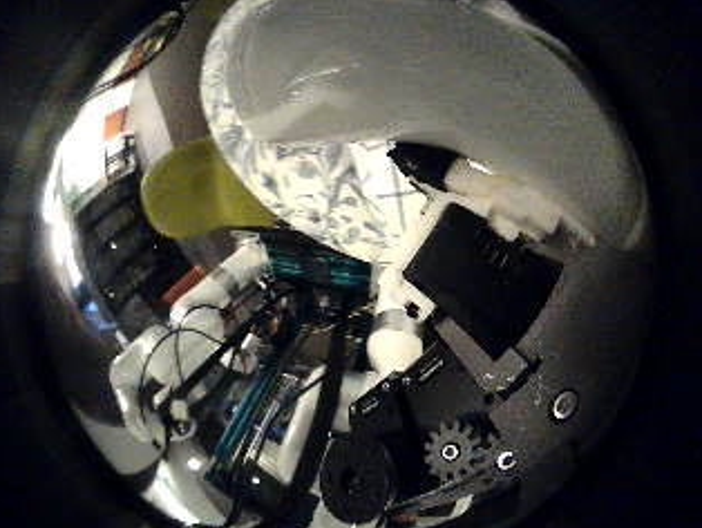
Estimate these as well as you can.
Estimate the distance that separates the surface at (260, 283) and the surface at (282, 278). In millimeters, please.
82
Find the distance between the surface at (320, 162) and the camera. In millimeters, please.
242
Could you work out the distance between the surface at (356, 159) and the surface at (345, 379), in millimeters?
298
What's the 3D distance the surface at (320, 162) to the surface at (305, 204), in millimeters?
83
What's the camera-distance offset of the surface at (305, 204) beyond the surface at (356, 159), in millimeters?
104
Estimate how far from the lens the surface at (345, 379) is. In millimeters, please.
219
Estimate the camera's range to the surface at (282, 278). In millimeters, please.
555
